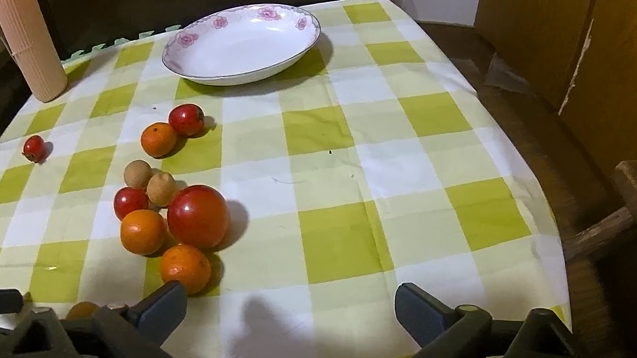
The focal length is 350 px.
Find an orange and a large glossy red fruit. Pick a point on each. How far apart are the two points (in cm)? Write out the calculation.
Orange: at (185, 265), depth ≈ 19.7 cm
Large glossy red fruit: at (198, 211), depth ≈ 20.9 cm
Gap across the image ≈ 3.3 cm
Depth gap = 20.9 − 19.7 = 1.2 cm
Total distance = √(gap across the image² + depth gap²) = √(3.3² + 1.2²) = 3.5 cm
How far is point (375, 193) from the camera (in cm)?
24.7
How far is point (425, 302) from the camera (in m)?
0.11
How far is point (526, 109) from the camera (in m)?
0.66
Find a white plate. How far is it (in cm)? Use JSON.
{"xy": [242, 44], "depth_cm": 38.8}
